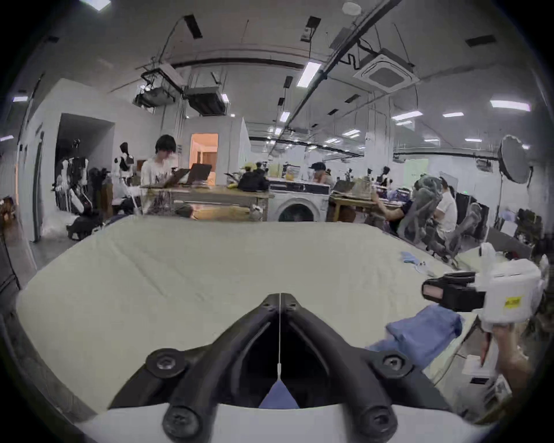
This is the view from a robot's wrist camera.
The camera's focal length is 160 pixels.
> What's the range from the camera to the spot at pixel (273, 229)? (in cm)
97.8 centimetres.
> Which is farther from the spot the photo was taken from, the spot at pixel (348, 201) or the spot at pixel (403, 277)?
The spot at pixel (348, 201).
> Please tell me the depth of the spot at pixel (165, 263) as seen from the camera. (in cm)
48.1 centimetres.
> Camera-to-spot at pixel (190, 258) range? (in cm)
54.2 centimetres.
> How far is the spot at pixel (295, 266) from the spot at pixel (165, 263)? (in cm)
47.0 centimetres.
> What's the depth of the spot at pixel (295, 266) in this frame? (in cm)
58.3 centimetres.
> Roughly how far is the spot at pixel (348, 201) from the spot at pixel (273, 229) in the actual scene? (in cm)
93.2 centimetres.
> How far is the spot at pixel (293, 266) from where the picture was taken? (in cm)
58.2 centimetres.
